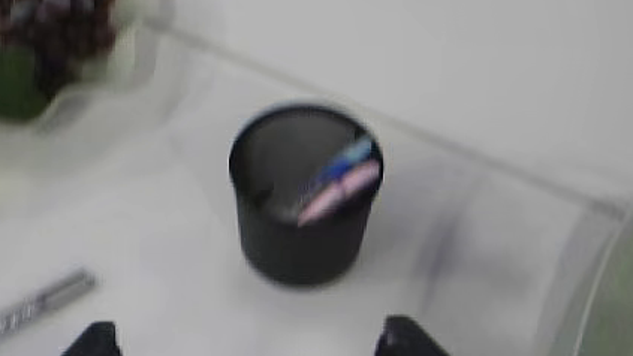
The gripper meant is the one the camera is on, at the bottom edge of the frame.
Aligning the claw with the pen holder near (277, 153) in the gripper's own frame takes 2 centimetres to the right and 9 centimetres down.
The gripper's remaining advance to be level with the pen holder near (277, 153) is 31 centimetres.
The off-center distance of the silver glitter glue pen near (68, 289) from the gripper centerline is 11 centimetres to the left.
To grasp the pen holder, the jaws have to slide right.
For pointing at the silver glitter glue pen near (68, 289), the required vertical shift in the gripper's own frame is down.
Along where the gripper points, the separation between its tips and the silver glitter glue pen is 29 centimetres.
